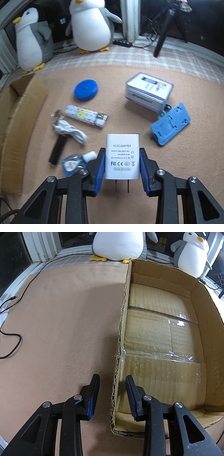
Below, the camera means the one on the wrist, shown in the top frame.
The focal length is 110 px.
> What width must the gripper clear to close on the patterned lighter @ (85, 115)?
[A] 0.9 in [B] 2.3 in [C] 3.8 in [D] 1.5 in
A
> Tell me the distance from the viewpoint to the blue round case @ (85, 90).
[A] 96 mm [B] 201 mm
B
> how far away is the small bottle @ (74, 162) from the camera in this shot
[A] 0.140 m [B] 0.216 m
A
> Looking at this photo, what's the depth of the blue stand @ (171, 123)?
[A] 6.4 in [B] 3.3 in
A
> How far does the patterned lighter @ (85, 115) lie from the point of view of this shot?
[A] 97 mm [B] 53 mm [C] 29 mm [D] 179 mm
D
